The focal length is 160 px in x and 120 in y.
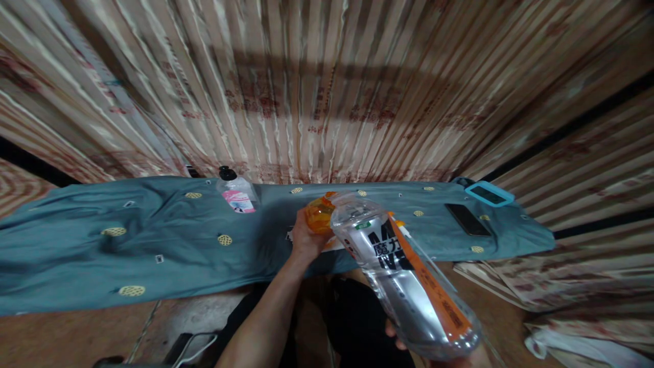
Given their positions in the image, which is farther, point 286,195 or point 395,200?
point 395,200

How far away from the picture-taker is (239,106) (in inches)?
29.06

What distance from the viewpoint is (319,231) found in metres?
0.31

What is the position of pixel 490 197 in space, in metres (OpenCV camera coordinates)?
(0.690, 0.049, 0.671)

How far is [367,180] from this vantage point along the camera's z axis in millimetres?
1102

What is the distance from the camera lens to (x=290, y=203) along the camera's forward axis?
0.53 metres

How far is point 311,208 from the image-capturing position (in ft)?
1.00

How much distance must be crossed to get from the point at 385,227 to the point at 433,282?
8.2cm

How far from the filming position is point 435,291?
0.17 m

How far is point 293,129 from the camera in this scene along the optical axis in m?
0.83

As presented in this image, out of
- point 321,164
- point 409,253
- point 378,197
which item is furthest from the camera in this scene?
point 321,164

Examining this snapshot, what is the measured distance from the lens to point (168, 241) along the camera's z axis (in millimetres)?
393

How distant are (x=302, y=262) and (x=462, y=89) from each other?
1.20 m

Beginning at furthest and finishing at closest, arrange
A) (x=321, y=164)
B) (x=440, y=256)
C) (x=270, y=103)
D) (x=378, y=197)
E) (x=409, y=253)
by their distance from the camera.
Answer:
(x=321, y=164), (x=270, y=103), (x=378, y=197), (x=440, y=256), (x=409, y=253)

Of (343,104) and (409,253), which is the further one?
(343,104)

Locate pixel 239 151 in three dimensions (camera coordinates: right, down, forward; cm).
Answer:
(-47.7, -28.3, 94.6)

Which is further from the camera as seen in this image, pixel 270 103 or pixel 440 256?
pixel 270 103

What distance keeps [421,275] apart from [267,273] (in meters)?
0.33

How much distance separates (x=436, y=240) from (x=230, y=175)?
610 mm

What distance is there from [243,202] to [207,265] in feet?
0.63

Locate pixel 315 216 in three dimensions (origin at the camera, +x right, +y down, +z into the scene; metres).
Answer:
(-0.012, 0.072, 0.314)

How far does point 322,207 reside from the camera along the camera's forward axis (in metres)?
0.31

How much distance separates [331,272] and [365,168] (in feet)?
2.61
